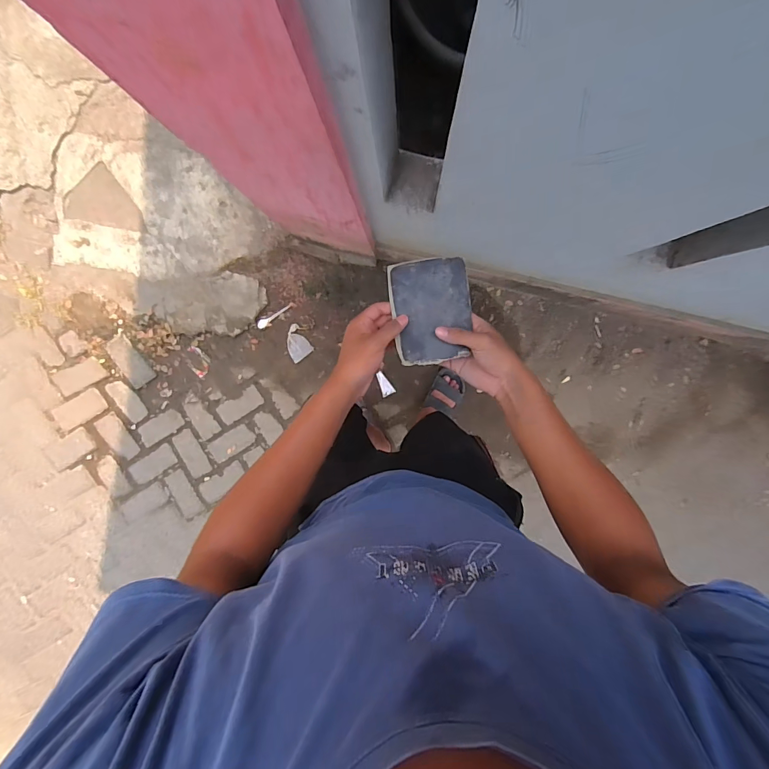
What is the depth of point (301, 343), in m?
1.558
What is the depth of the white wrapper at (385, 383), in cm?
154.8
